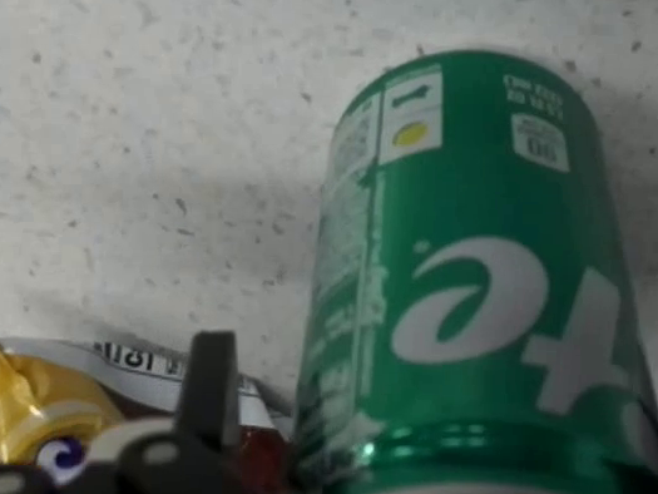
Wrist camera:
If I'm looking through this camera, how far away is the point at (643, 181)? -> 206 millimetres.
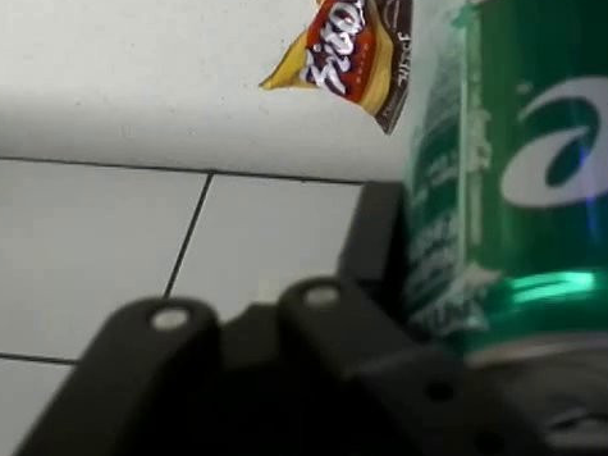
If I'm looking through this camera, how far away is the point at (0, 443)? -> 678 millimetres.
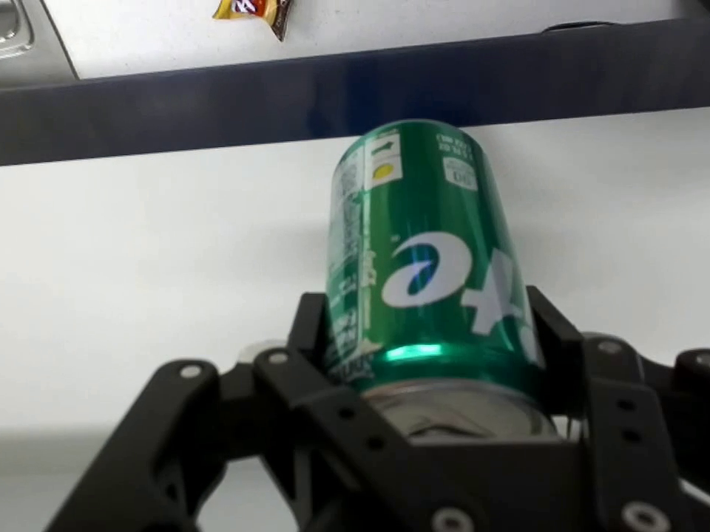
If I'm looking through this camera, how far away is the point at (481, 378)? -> 124 millimetres.
